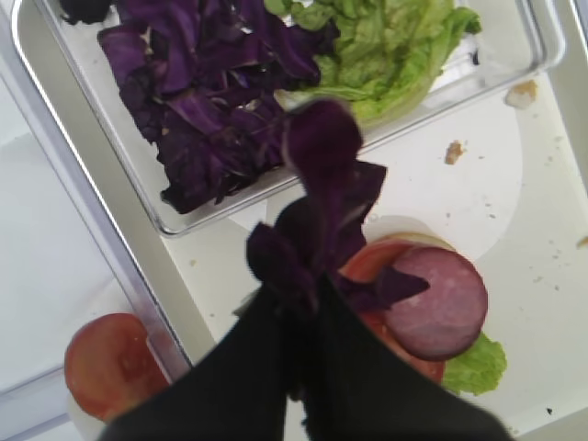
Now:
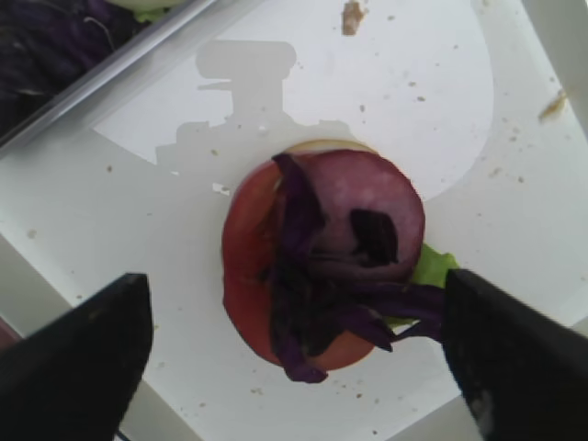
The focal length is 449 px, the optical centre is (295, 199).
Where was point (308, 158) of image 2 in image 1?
[412, 249]
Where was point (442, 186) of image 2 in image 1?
[496, 282]
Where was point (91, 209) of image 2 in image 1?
[241, 251]
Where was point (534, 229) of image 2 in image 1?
[561, 326]
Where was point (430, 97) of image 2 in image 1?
[499, 216]
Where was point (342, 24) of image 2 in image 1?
[445, 156]
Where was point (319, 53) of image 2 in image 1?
[425, 173]
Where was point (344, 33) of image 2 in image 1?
[446, 162]
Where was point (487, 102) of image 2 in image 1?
[540, 227]
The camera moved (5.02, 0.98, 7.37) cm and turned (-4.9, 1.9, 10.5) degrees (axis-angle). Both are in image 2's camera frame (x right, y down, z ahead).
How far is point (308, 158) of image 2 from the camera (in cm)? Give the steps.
Match in image 1: (412, 249)
Lens distortion: small
Without the rotation = (412, 249) rotated by (4.9, -1.9, -10.5) degrees = (399, 190)
Shift in x = 399 − 308 = 91 px
Pixels from centre = 399 − 295 = 104 px
Depth = (focal length × move right − pixels from centre × move ahead) ÷ shift = (449 × 5.02 − 104 × 7.37) ÷ 91 = (2253.98 − 766.48) ÷ 91 = 1487.5 ÷ 91 = 16.3 cm
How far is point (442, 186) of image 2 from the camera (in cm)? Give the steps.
Match in image 1: (496, 282)
Lens distortion: small
Without the rotation = (496, 282) rotated by (4.9, -1.9, -10.5) degrees = (485, 207)
Shift in x = 485 − 442 = 43 px
Pixels from centre = 485 − 295 = 190 px
Depth = (focal length × move right − pixels from centre × move ahead) ÷ shift = (449 × 5.02 − 190 × 7.37) ÷ 43 = (2253.98 − 1400.3) ÷ 43 = 853.68 ÷ 43 = 19.9 cm
